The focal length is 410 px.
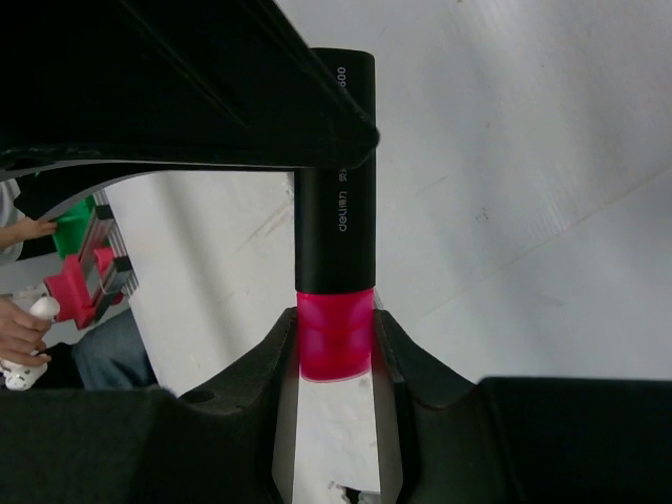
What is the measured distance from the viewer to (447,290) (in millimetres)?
292

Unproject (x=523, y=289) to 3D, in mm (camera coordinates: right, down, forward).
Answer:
(112, 21, 253)

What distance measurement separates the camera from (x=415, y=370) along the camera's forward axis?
89mm

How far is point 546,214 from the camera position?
9.21 inches

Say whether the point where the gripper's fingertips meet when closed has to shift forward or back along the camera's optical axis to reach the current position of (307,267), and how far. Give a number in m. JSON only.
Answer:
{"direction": "back", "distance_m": 0.022}

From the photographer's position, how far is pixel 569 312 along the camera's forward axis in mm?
236

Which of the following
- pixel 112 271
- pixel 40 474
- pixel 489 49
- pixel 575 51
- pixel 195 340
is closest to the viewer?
pixel 40 474

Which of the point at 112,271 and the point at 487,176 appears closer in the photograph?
the point at 487,176

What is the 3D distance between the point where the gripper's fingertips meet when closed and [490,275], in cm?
15.4

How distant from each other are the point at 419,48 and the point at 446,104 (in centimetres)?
4.2

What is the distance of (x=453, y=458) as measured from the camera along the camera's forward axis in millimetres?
49

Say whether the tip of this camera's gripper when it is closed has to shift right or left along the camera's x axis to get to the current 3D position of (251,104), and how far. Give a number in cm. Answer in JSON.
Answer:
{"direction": "left", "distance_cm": 1.9}

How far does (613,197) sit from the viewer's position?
20.9 cm

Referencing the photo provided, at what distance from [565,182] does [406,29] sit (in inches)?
5.62

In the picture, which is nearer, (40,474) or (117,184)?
(40,474)

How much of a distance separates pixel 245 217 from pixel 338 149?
0.367 m

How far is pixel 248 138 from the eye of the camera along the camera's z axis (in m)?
0.096

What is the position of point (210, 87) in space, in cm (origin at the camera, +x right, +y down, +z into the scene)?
(-3.0, -3.8, 9.3)

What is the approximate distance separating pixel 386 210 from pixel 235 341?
0.312 metres

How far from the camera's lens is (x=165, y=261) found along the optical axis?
2.136ft

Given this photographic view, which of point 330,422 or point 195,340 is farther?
point 195,340

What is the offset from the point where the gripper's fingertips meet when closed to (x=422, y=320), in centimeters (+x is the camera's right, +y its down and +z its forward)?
(6.4, 2.7, 16.6)

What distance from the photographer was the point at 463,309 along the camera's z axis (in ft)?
0.938

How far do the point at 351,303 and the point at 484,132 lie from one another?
172mm

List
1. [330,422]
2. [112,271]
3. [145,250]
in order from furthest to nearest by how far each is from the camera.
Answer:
[112,271], [145,250], [330,422]

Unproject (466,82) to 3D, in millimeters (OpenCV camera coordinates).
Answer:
(76, -105, 250)

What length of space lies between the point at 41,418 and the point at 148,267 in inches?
29.46
